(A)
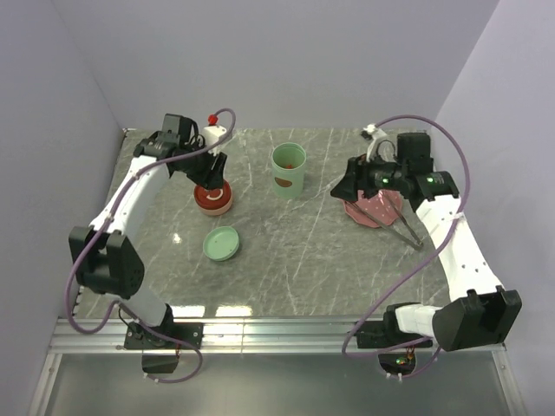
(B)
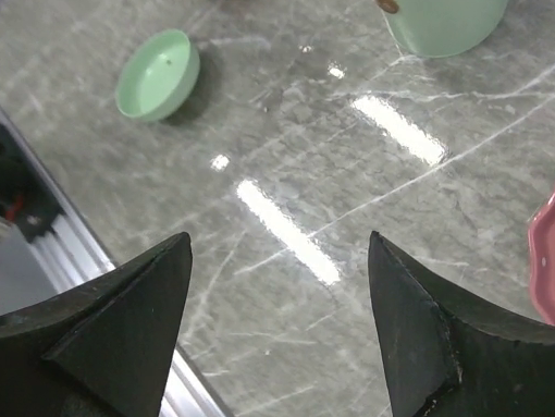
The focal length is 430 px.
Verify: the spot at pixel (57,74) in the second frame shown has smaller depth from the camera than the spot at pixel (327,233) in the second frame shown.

no

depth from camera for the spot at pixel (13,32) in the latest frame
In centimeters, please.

Roughly 65.2 cm from the viewpoint.

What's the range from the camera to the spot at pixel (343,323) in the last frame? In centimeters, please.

Estimated at 39.5 cm.

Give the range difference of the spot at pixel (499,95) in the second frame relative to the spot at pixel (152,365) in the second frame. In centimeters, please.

by 23.6 cm

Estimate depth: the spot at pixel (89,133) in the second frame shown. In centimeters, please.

Looks like 56.0 cm.

